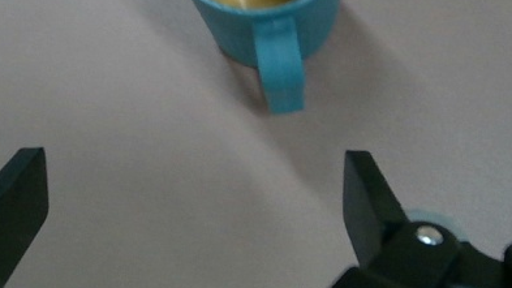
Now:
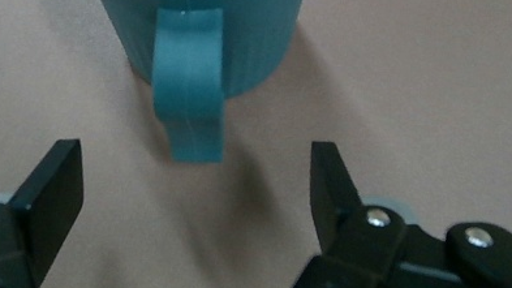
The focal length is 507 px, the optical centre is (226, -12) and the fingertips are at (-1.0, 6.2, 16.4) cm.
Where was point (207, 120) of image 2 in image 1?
[296, 88]
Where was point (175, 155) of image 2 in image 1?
[271, 109]
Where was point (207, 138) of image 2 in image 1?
[295, 97]
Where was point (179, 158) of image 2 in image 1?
[274, 110]
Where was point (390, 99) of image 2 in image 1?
[419, 45]
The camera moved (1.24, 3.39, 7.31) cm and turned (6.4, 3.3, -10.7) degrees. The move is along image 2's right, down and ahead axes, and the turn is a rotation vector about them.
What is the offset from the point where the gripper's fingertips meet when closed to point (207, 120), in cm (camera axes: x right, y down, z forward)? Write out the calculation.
Same point in image 1: (296, 88)
Lens distortion: small
Without the rotation = (296, 88) rotated by (-6.4, -3.3, 10.7) degrees = (243, 156)
Parallax in x = 243 - 207 = 36 px
Pixels from centre = 243 - 226 = 17 px
Depth = (focal length * move right - pixels from centre * move ahead) / parallax = (507 * 1.24 - 17 * 7.31) / 36 = (628.68 - 124.27) / 36 = 504.41 / 36 = 14.0 cm
Right of the camera = (x - centre x) * depth / focal length = (207 - 226) * 14.0 / 507 = -0.5 cm
Down from the camera = (y - centre y) * depth / focal length = (120 - (-12)) * 14.0 / 507 = 3.6 cm
Offset = (right, down, depth) - fingertips = (-0.5, 3.6, 14.0) - (-1.0, 6.2, 16.4) = (0.5, -2.6, -2.4) cm
Would closing now pinch that exact spot? no
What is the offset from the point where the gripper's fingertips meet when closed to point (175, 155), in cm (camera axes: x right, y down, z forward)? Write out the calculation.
Same point in image 1: (271, 109)
Lens distortion: small
Without the rotation = (271, 109) rotated by (-6.4, -3.3, 10.7) degrees = (214, 174)
Parallax in x = 214 - 175 = 39 px
Pixels from centre = 214 - 226 = -12 px
Depth = (focal length * move right - pixels from centre * move ahead) / parallax = (507 * 1.24 - (-12) * 7.31) / 39 = (628.68 - (-87.72)) / 39 = 716.4 / 39 = 18.4 cm
Right of the camera = (x - centre x) * depth / focal length = (175 - 226) * 18.4 / 507 = -1.9 cm
Down from the camera = (y - centre y) * depth / focal length = (155 - (-12)) * 18.4 / 507 = 6.1 cm
Offset = (right, down, depth) - fingertips = (-1.9, 6.1, 18.4) - (-1.0, 6.2, 16.4) = (-0.9, -0.1, 2.0) cm
Would closing now pinch that exact spot? no
